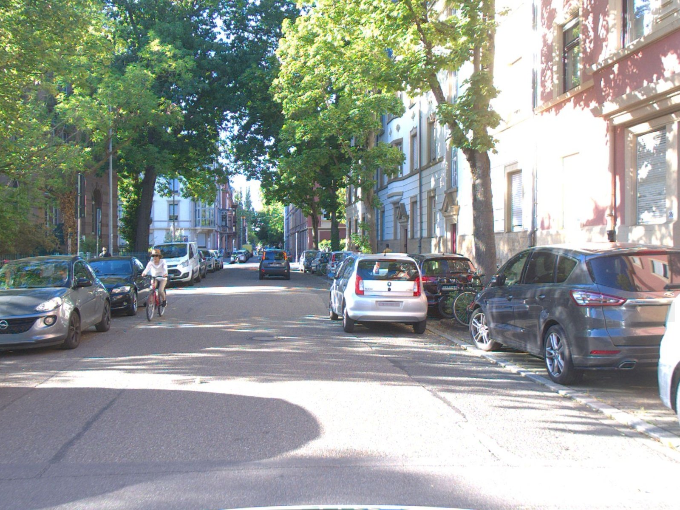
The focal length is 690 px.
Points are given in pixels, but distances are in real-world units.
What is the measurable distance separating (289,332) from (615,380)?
6156 mm

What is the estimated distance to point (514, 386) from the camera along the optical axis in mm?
8279

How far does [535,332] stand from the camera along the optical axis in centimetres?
934

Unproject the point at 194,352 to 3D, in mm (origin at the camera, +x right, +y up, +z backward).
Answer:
(-2216, -1413, -10426)

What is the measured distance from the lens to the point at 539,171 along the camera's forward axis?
61.3 feet

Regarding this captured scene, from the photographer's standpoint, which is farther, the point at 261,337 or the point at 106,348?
the point at 261,337

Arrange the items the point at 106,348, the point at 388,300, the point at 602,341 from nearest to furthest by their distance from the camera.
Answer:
1. the point at 602,341
2. the point at 106,348
3. the point at 388,300

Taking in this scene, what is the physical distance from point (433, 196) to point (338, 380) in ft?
75.8

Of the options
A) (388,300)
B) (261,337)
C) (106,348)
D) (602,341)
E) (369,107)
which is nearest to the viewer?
(602,341)

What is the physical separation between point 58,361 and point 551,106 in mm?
13494

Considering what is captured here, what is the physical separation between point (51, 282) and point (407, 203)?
83.3ft

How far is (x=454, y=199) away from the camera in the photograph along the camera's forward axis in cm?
2658

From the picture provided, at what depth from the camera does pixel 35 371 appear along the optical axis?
29.5 ft

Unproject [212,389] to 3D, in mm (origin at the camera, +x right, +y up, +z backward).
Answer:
(-1437, -1440, -7694)

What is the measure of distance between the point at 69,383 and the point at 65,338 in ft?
8.77

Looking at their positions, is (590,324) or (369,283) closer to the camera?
(590,324)

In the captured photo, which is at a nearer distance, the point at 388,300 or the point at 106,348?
the point at 106,348

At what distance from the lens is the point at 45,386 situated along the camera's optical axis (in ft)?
26.3

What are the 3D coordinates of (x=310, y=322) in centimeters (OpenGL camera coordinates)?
(-65, -139, -1477)

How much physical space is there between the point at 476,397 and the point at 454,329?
657 centimetres

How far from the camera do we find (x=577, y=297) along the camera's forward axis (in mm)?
8093

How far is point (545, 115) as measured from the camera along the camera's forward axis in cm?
1820

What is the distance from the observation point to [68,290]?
11156 mm
